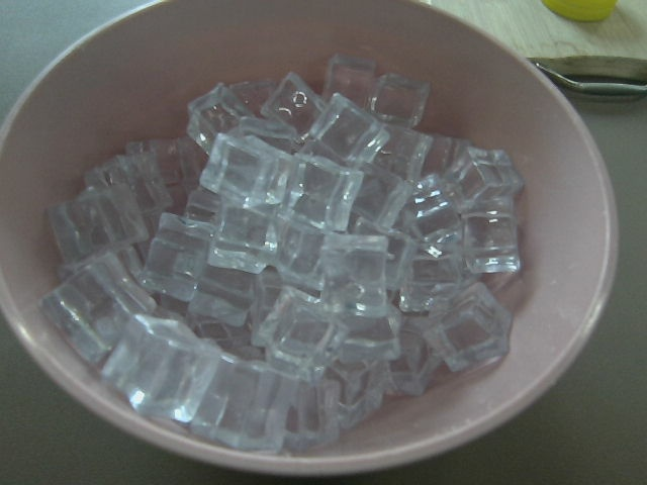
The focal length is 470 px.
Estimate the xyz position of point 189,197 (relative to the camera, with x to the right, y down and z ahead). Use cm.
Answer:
(-5.5, -2.0, 19.3)

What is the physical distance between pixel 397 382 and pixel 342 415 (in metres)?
0.028

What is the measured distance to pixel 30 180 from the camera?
6.12 inches

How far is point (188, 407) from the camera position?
13.4cm

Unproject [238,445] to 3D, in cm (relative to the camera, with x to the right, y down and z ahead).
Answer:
(-2.4, 5.7, 13.4)

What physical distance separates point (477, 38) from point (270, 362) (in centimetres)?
15.6

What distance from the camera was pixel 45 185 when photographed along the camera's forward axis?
163 mm

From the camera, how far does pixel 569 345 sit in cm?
12.5

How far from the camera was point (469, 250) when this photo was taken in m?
0.190

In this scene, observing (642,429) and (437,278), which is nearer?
(437,278)

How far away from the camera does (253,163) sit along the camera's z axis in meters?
0.168

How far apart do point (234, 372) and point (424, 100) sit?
15.4cm

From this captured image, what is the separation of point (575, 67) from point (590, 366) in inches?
8.82

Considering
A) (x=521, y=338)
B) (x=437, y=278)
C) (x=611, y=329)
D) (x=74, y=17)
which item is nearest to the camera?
(x=521, y=338)

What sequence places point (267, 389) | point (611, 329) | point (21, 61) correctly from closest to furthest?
point (267, 389) → point (611, 329) → point (21, 61)

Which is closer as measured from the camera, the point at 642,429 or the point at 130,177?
the point at 130,177

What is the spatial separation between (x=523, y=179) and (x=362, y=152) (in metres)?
0.068

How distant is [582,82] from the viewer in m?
0.339

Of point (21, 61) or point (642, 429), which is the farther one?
point (21, 61)

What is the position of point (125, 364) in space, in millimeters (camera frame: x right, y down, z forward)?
(-56, 34, 134)

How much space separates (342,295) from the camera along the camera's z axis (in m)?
0.159

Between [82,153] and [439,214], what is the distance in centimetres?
14.3

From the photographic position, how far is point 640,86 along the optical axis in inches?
13.28
